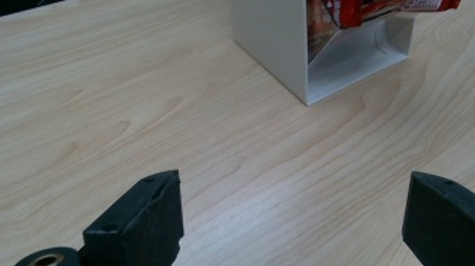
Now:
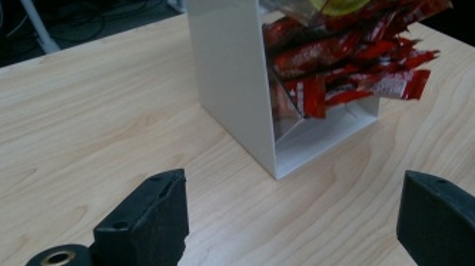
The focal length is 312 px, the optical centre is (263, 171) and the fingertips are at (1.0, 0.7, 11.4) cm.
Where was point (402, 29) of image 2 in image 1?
out of view
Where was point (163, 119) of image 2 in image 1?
[197, 52]
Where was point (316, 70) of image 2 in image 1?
out of view
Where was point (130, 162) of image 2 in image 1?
[167, 87]
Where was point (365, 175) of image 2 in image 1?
[394, 104]
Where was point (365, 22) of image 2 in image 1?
out of view
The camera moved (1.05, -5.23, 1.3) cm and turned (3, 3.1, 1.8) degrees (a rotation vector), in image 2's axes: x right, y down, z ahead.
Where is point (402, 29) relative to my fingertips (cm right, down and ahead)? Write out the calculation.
In image 1: out of view, so can't triangulate
Estimated depth ≈ 23.2 cm
Right of the camera ≈ 10.5 cm
Down from the camera ≈ -10.7 cm
From the fingertips = (right, down, depth) − fingertips = (10.5, -10.7, 23.2) − (1.0, 0.7, 11.4) = (9.5, -11.4, 11.8) cm
Between the fingers? no
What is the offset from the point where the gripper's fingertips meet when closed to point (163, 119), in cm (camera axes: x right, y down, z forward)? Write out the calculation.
In image 1: (197, 52)
Lens distortion: small
With the camera's turn undone = (197, 52) rotated by (-3, -3.1, -1.8) degrees = (177, 71)
Disparity in y = 71 − 119 = -48 px
Pixels from centre = 71 − 171 = -100 px
Depth = (focal length × move down − pixels from centre × move ahead) / disparity = (312 × (-5.23) − (-100) × 1.3) / (-48) = (-1631.76 − (-130)) / (-48) = -1501.76 / (-48) = 31.3 cm
Right of the camera = (x − centre x) × depth / focal length = (163 − 263) × 31.3 / 312 = -10.0 cm
Down from the camera = (y − centre y) × depth / focal length = (119 − 171) × 31.3 / 312 = -5.2 cm
From the fingertips = (right, down, depth) − fingertips = (-10.0, -5.2, 31.3) − (1.0, 0.7, 11.4) = (-11.0, -5.9, 19.9) cm
Between the fingers? no
